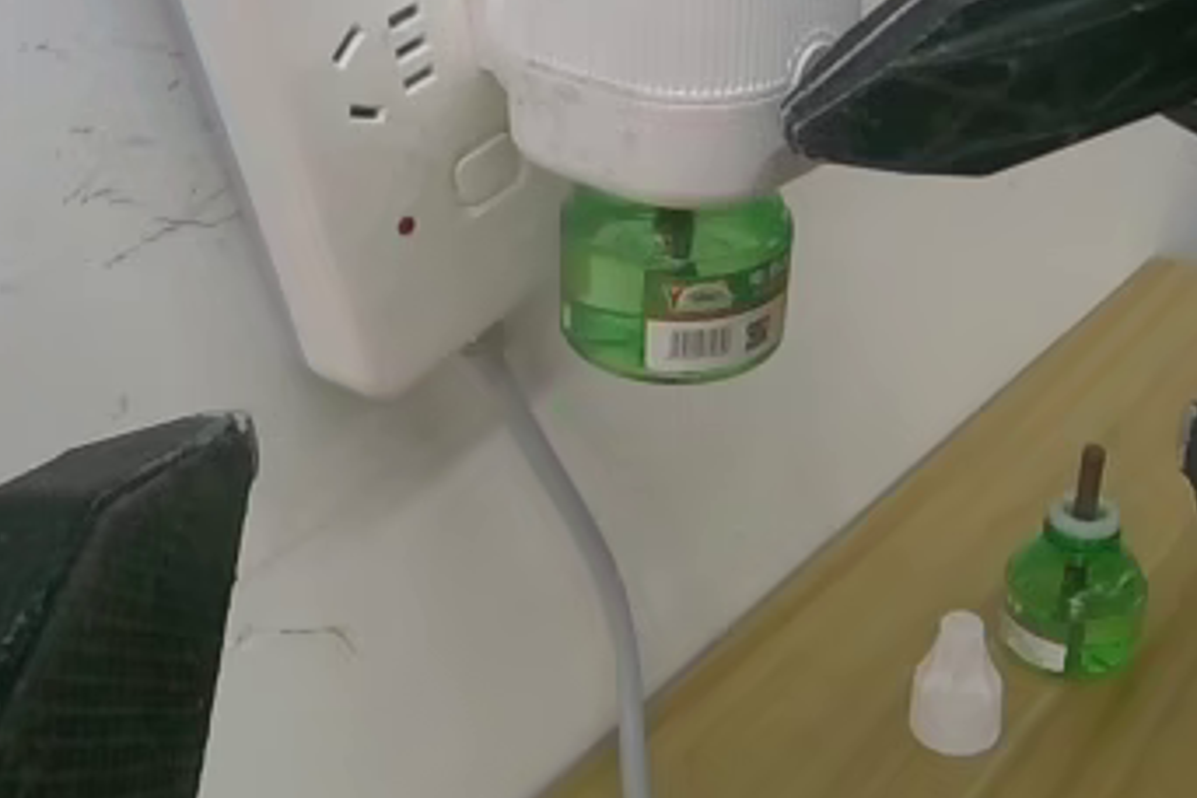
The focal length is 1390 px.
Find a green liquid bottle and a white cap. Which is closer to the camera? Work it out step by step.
Green liquid bottle: at (673, 288), depth ≈ 24.1 cm
White cap: at (957, 687), depth ≈ 40.7 cm
Compare the depths: 24.1 < 40.7
Closer: green liquid bottle
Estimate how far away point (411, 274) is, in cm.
26.8
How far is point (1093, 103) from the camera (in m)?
0.194
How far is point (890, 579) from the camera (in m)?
0.485
